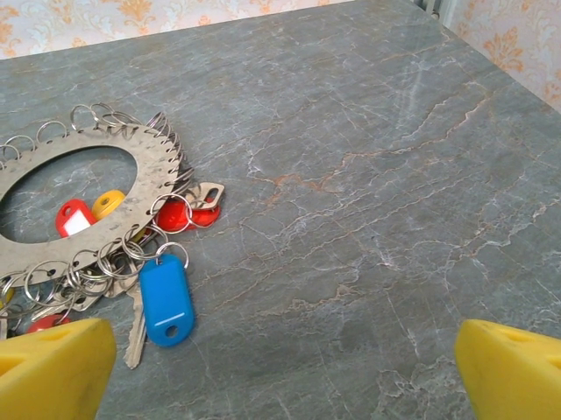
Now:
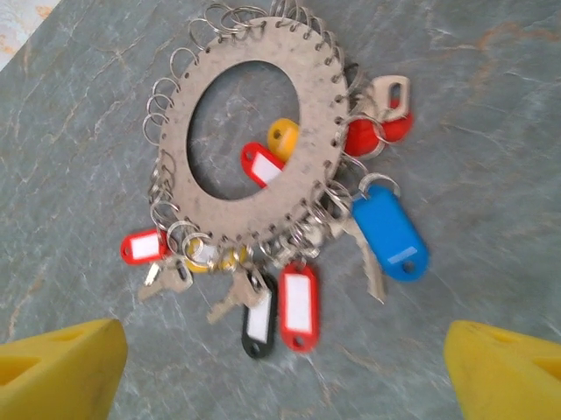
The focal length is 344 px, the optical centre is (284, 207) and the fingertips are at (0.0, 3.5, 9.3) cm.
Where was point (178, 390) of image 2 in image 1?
out of view
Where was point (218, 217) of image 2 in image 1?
out of view
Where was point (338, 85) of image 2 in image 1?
[171, 175]
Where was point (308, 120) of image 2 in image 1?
[135, 193]
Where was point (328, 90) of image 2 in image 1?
[162, 177]
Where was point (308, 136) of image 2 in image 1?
[129, 203]
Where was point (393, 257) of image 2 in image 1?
[161, 322]
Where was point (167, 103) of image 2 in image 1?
[14, 156]
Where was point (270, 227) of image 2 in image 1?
[49, 270]
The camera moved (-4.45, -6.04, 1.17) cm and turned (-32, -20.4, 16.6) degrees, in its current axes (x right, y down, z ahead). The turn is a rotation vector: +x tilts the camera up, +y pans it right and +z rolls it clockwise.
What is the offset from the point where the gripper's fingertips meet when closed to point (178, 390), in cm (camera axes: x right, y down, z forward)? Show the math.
In image 1: out of view, so can't triangulate
Estimated depth ≈ 22.5 cm
Right of the camera ≈ -7.0 cm
Down from the camera ≈ 12.2 cm
Offset = (right, down, depth) − fingertips = (-7.0, 12.2, 22.5) − (0.0, 3.5, 9.3) = (-7.0, 8.7, 13.2) cm
Would closing now pinch that exact spot? no
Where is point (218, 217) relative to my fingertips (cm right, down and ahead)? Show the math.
In image 1: out of view, so can't triangulate
Estimated depth ≈ 20.6 cm
Right of the camera = (x − centre x) × depth ÷ focal length = (218 − 284) × 20.6 ÷ 344 = -4.0 cm
Down from the camera = (y − centre y) × depth ÷ focal length = (217 − 207) × 20.6 ÷ 344 = 0.6 cm
Offset = (right, down, depth) − fingertips = (-4.0, 0.6, 20.6) − (0.0, 3.5, 9.3) = (-4.0, -2.9, 11.3) cm
Would closing now pinch that exact spot? no
